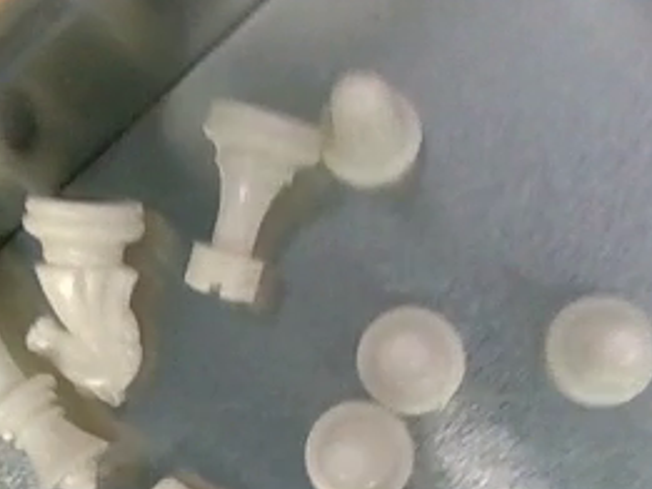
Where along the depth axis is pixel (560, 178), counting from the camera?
14.9 centimeters
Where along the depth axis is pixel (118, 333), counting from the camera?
14.6 centimeters
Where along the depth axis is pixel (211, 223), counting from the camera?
15.4 centimeters
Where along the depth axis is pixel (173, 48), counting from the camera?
14.8 centimeters
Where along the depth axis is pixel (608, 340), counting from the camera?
14.0 centimeters
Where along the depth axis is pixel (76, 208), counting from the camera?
14.0 centimeters
